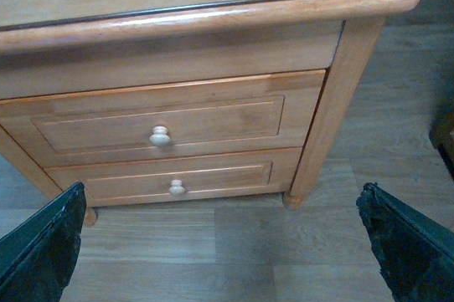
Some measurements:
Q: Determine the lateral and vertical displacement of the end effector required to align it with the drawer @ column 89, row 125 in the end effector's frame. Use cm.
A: left: 13 centimetres and down: 14 centimetres
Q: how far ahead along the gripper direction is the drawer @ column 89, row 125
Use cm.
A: 27 centimetres
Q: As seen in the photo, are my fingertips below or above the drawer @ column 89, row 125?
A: below
